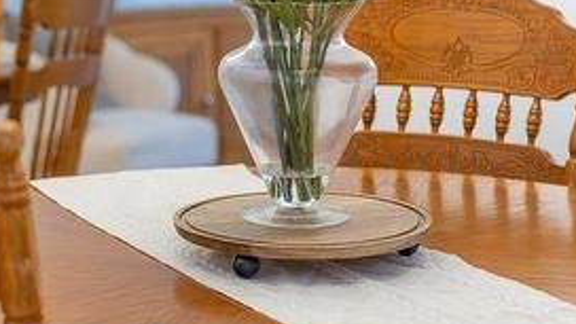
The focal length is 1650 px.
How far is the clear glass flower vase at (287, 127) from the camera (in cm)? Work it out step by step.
Opposite edges: (297, 3), (297, 226)
Actual span: about 26.6 cm
Span in the image = 226 - 3 = 223 px
Depth = focal length * actual span / span in the image = 1650 * 26.6 / 223 = 196.8 cm
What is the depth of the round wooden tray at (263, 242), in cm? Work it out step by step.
Opposite edges: (180, 236), (429, 218)
Actual span: about 29.7 cm
Span in the image = sqrt((429 - 180)^2 + (236 - 218)^2) = 250 px
Depth = focal length * actual span / span in the image = 1650 * 29.7 / 250 = 196.0 cm
